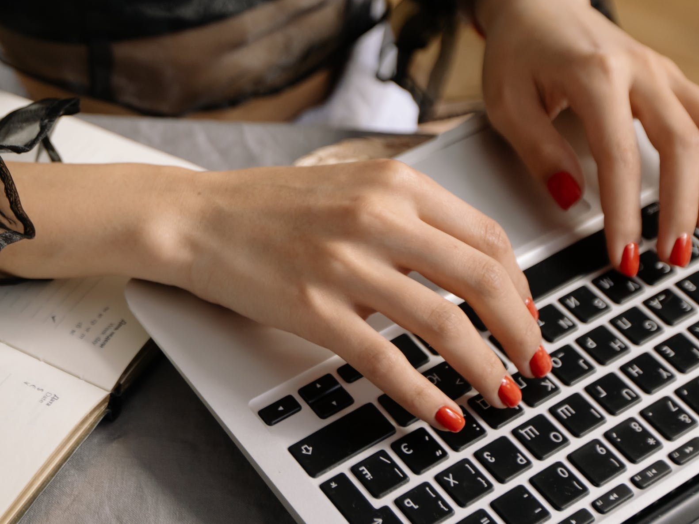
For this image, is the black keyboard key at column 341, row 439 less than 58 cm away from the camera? yes
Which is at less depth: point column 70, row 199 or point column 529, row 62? point column 70, row 199
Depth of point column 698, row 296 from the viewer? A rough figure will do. 51 cm
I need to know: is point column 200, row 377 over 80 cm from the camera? no
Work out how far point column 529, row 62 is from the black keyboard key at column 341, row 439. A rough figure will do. 24 cm
